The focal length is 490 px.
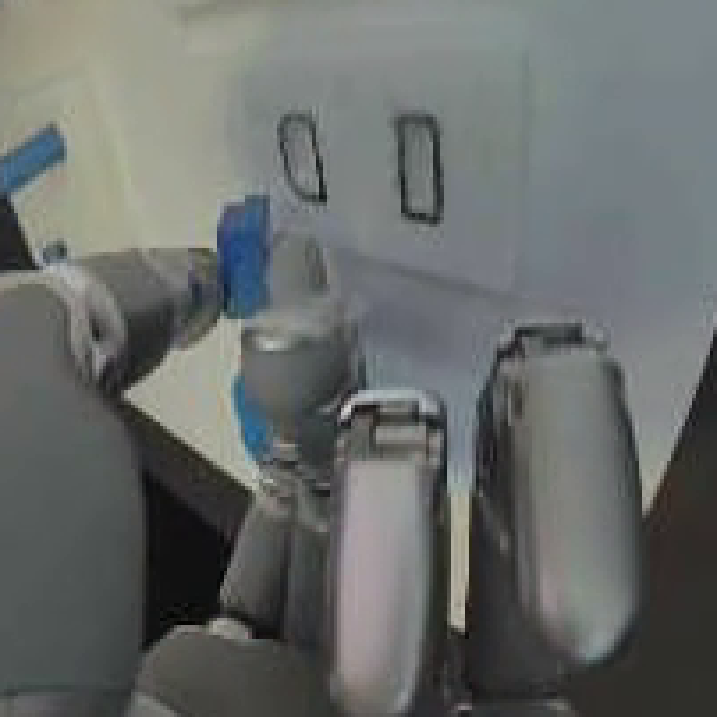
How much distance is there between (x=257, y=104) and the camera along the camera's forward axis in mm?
136

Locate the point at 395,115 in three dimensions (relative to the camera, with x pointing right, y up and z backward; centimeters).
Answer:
(1.1, 4.8, -11.7)

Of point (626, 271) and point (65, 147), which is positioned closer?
point (626, 271)

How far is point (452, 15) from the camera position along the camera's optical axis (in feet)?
0.33

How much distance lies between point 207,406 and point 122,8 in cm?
18.5

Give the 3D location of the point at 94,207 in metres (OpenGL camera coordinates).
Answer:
(-0.131, 0.064, -0.214)

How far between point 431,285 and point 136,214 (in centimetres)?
13.8

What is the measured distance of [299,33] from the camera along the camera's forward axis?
0.12 metres

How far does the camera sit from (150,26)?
0.463ft

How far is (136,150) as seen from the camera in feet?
0.58

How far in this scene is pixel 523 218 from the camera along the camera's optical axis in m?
0.12

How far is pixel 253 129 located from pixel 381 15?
2.06 inches

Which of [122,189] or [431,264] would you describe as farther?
[122,189]

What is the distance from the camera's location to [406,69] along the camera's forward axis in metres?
0.11

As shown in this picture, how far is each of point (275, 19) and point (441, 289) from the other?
3.06 inches

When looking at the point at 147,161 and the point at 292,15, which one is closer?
the point at 292,15

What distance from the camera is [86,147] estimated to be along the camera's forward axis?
0.19m

